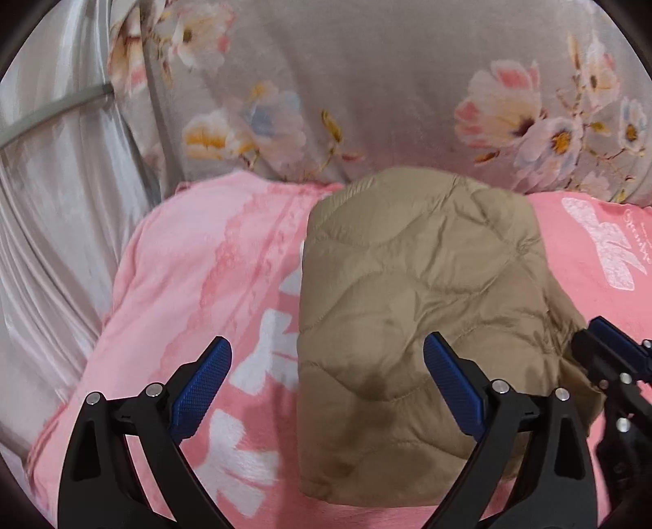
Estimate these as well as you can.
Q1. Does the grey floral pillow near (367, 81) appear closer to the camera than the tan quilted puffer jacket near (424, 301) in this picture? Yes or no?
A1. No.

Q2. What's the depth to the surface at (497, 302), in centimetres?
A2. 15.4

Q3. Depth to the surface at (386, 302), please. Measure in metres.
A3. 0.174

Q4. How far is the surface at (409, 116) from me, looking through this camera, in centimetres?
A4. 34.4

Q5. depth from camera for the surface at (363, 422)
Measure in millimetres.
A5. 135

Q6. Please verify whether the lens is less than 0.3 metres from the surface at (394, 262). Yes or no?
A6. Yes.

